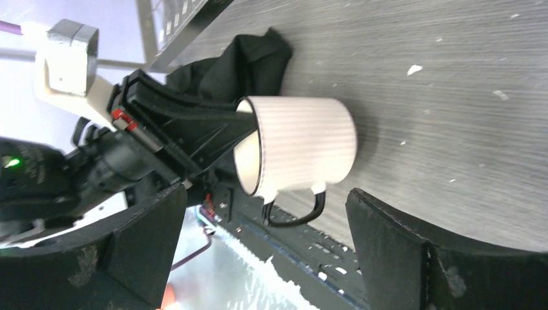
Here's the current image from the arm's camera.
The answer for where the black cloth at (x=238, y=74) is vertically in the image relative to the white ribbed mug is up.
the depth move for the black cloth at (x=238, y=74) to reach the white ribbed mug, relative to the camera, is closer
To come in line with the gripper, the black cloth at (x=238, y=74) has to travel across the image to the right.
